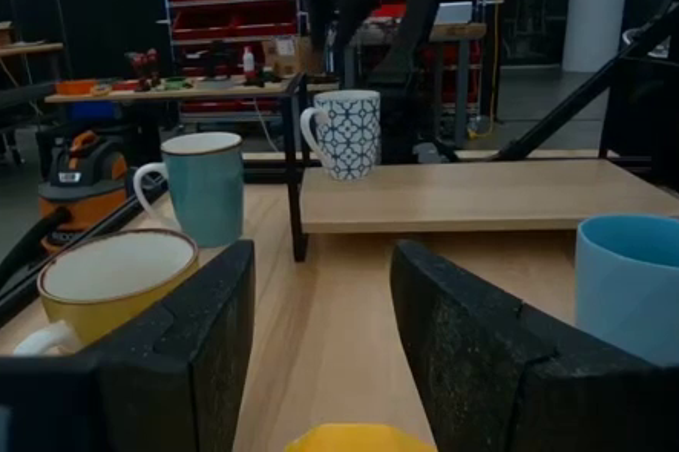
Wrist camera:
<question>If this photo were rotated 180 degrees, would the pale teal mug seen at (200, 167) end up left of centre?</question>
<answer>no</answer>
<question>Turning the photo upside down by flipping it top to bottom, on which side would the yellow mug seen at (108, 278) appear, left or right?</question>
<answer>left</answer>
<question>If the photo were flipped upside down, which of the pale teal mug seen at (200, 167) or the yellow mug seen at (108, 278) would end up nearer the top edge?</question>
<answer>the yellow mug</answer>
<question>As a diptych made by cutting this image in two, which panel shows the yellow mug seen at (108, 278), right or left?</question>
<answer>left</answer>
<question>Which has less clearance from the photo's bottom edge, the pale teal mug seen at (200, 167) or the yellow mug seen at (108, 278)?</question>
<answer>the yellow mug</answer>
